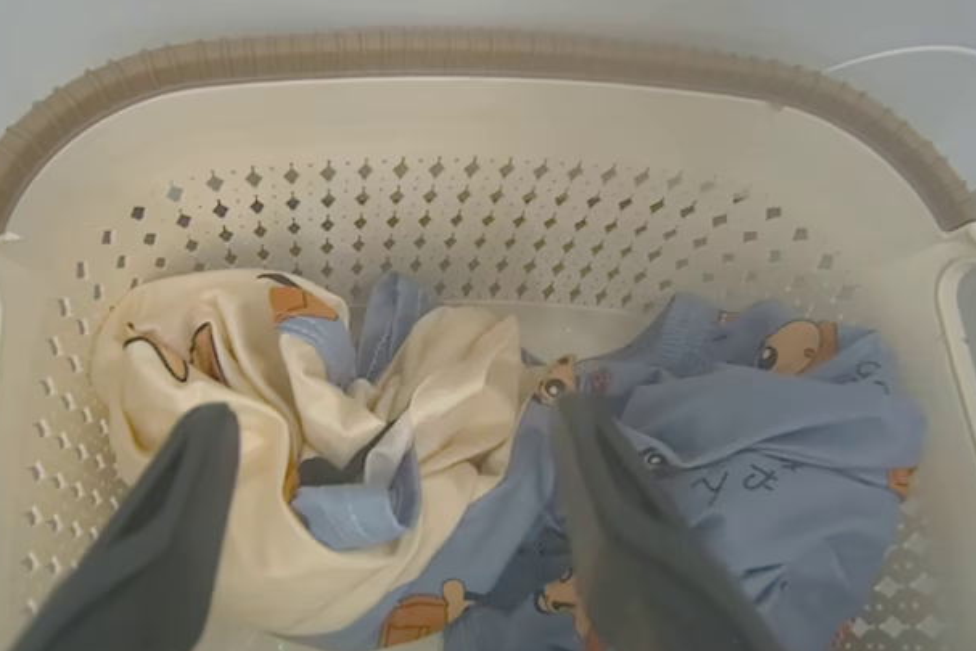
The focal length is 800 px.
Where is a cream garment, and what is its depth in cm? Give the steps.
Location: (193, 349)
Endpoints: (264, 629), (323, 290)
Apparent size = √((323 − 264)² + (629 − 290)²) = 344 px
Physical size ≈ 10.6 cm
Depth = focal length × physical size / apparent size = 800 × 10.6 / 344 = 24.7 cm
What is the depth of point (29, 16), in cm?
21.3
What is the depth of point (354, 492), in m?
0.212
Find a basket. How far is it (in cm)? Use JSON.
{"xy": [579, 177], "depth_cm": 27.8}
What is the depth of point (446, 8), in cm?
22.6
